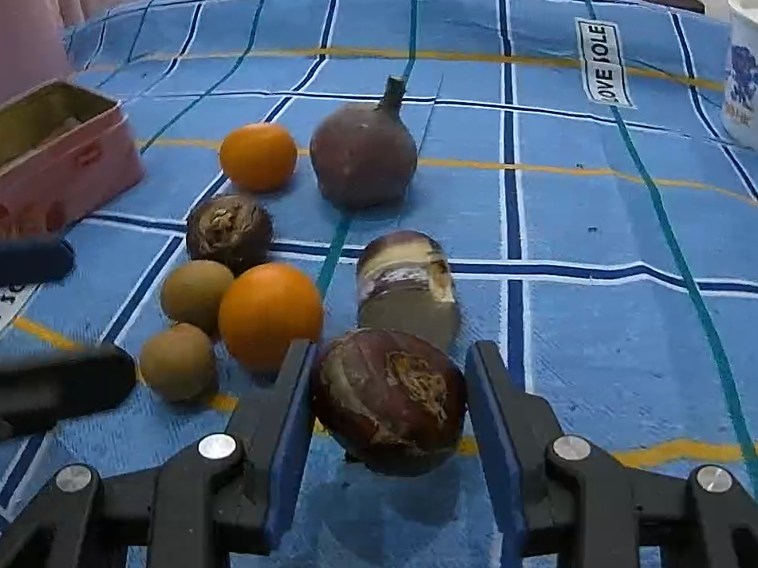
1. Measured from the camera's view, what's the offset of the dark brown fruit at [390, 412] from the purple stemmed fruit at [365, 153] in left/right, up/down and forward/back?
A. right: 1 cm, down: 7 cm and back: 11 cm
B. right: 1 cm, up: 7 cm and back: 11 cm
A
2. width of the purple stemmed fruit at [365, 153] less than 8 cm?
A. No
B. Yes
B
